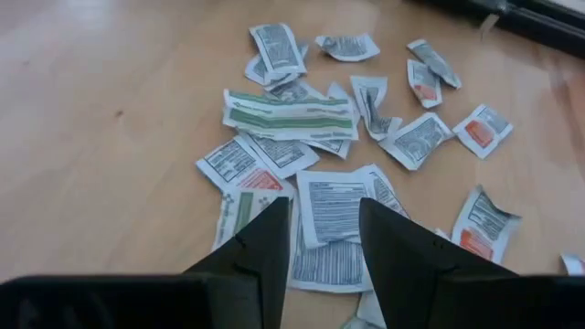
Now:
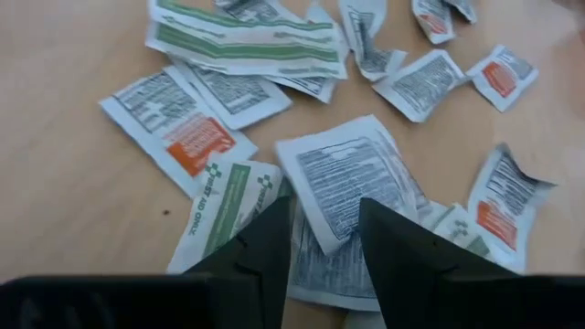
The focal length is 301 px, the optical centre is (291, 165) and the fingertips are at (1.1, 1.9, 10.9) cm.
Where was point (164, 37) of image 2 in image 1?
[234, 117]
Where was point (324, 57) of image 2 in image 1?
[342, 124]
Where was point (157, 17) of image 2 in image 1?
[230, 104]
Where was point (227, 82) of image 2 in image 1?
[275, 145]
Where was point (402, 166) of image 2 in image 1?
[396, 202]
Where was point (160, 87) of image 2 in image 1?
[232, 151]
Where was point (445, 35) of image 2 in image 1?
[435, 100]
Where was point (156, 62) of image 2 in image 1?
[229, 134]
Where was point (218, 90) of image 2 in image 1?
[269, 151]
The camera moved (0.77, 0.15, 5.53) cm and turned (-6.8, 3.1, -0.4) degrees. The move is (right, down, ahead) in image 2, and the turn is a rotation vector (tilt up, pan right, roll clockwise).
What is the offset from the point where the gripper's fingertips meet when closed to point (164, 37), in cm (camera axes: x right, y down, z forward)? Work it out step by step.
Match in image 1: (234, 117)
Lens distortion: small
Corrected for the turn = (234, 117) rotated by (6.8, -3.1, 0.4) degrees = (216, 78)
Shift in x = 216 − 164 = 52 px
Pixels from centre = 216 − 291 = -75 px
Depth = (focal length × move right − pixels from centre × move ahead) / shift = (301 × 0.77 − (-75) × 5.53) / 52 = (231.77 − (-414.75)) / 52 = 646.52 / 52 = 12.4 cm
Right of the camera = (x − centre x) × depth / focal length = (164 − 291) × 12.4 / 301 = -5.2 cm
Down from the camera = (y − centre y) × depth / focal length = (37 − 165) × 12.4 / 301 = -5.3 cm
From the fingertips = (right, down, depth) − fingertips = (-5.2, -5.3, 12.4) − (1.1, 1.9, 10.9) = (-6.3, -7.2, 1.5) cm
Would closing now pinch that exact spot? no
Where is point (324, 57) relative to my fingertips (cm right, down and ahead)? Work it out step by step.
Match in image 1: (342, 124)
Lens distortion: small
Corrected for the turn = (342, 124) rotated by (6.8, -3.1, 0.4) degrees = (327, 88)
Shift in y = 88 − 57 = 31 px
Pixels from centre = 88 − 165 = -77 px
Depth = (focal length × move down − pixels from centre × move ahead) / shift = (301 × 0.15 − (-77) × 5.53) / 31 = (45.15 − (-425.81)) / 31 = 470.96 / 31 = 15.2 cm
Right of the camera = (x − centre x) × depth / focal length = (324 − 291) × 15.2 / 301 = 1.7 cm
Down from the camera = (y − centre y) × depth / focal length = (57 − 165) × 15.2 / 301 = -5.5 cm
From the fingertips = (right, down, depth) − fingertips = (1.7, -5.5, 15.2) − (1.1, 1.9, 10.9) = (0.6, -7.4, 4.3) cm
Would closing now pinch that exact spot? no
